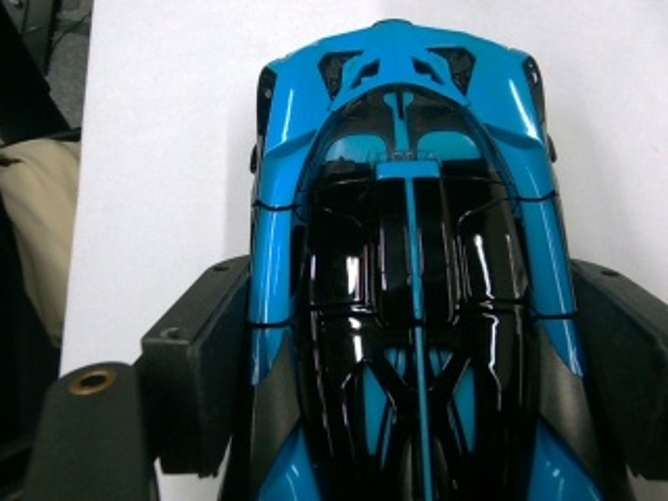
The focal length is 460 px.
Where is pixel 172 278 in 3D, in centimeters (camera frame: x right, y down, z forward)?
(-4.0, 0.7, 11.7)

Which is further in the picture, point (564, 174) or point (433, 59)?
point (564, 174)

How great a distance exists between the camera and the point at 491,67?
87 mm

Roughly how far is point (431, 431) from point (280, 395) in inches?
0.91

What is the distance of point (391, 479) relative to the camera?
64 mm

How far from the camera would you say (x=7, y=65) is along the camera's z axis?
367 millimetres

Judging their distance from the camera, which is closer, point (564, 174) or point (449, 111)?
point (449, 111)

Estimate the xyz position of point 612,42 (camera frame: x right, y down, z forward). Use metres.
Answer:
(0.087, -0.065, 0.136)

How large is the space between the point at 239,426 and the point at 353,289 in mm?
28

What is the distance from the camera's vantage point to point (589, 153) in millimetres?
121

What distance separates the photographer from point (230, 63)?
0.143 metres

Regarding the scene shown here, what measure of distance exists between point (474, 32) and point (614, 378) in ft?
0.382

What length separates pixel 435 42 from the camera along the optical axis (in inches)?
3.54

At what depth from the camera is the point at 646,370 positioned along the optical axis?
6.0 cm

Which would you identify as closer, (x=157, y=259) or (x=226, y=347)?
(x=226, y=347)

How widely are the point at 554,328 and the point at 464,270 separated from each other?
0.018 meters

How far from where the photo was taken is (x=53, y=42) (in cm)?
112.1
